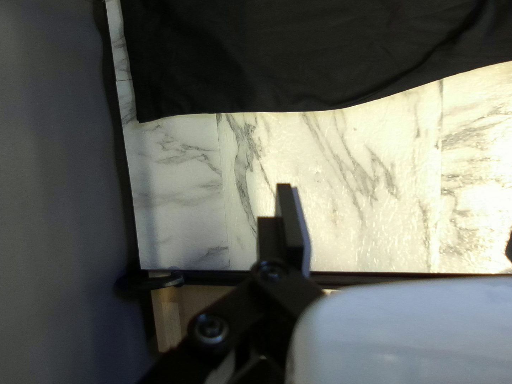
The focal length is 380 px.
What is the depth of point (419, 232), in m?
0.539
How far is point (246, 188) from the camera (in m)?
0.583
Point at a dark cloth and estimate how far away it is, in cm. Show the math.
Position in the image: (238, 55)
Edge pixels: (130, 60), (509, 60)
Apparent size = 509 − 130 = 379 px
True size ≈ 50.7 cm
Distance from the camera = focal length × true size / apparent size = 380 × 50.7 / 379 = 50.8 cm
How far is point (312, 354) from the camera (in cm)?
6.7
